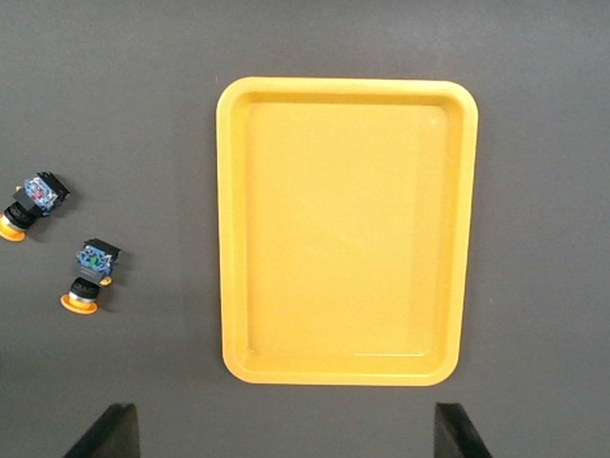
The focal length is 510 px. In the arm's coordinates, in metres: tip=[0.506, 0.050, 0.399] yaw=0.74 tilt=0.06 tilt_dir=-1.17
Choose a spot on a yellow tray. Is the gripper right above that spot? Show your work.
Yellow tray: at (346, 228)
Going straight down, the gripper lands at: (304, 233)
Offset right in the picture ~ 0.047 m
Offset up in the picture ~ 0.006 m
Picture right, in the arm's axes = (cos(yaw), sin(yaw)) = (cos(0.74), sin(0.74)) = (0.738, 0.674)
Picture up, in the arm's axes = (-sin(yaw), cos(yaw)) = (-0.674, 0.738)
Move = offset right * picture right + offset up * picture up = 0.047 * (0.738, 0.674) + 0.006 * (-0.674, 0.738) = (0.031, 0.036) m
New position = tip + move = (0.506, 0.050) + (0.031, 0.036) = (0.537, 0.086) m
Length of the move = sqrt(0.031**2 + 0.036**2) = 0.048 m
Lined up (within 0.02 m)? 0.048 >= 0.02, so no
